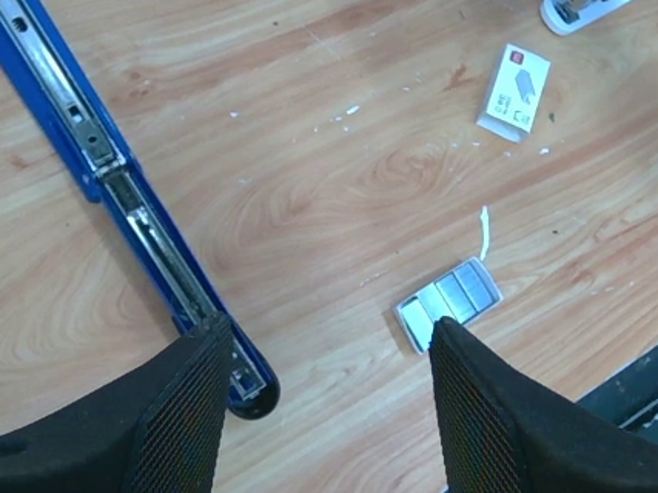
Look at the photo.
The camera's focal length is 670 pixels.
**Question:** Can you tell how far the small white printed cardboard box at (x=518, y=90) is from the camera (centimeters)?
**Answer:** 40.5 centimeters

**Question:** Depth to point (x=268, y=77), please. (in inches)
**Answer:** 15.3 inches

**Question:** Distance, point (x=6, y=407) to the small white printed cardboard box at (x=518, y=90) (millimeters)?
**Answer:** 331 millimeters

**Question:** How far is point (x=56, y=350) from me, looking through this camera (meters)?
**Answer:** 0.327 meters

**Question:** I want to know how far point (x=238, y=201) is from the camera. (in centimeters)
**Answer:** 36.6 centimeters

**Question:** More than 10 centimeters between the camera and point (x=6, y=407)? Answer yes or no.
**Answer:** Yes

